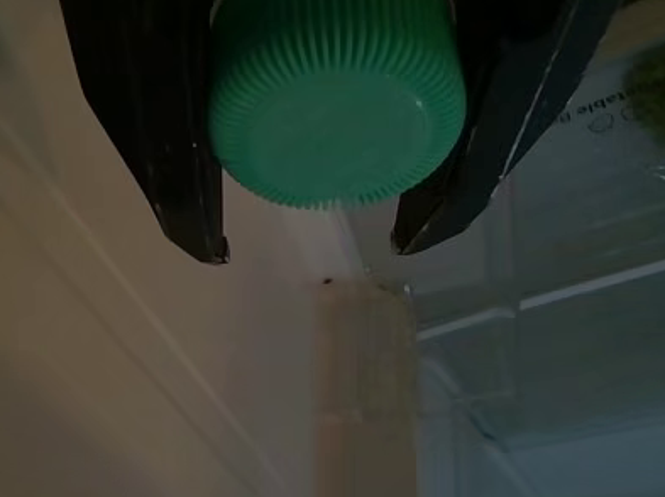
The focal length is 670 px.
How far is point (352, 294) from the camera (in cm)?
45.3
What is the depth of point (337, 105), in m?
0.07
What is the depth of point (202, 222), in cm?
9.0
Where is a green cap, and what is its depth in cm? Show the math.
Location: (337, 73)
Endpoints: (212, 69), (459, 69)
Size in the image = 459 - 212 = 247 px
Physical size ~ 2.6 cm
Distance from the camera = focal length * physical size / size in the image = 670 * 2.6 / 247 = 7.1 cm
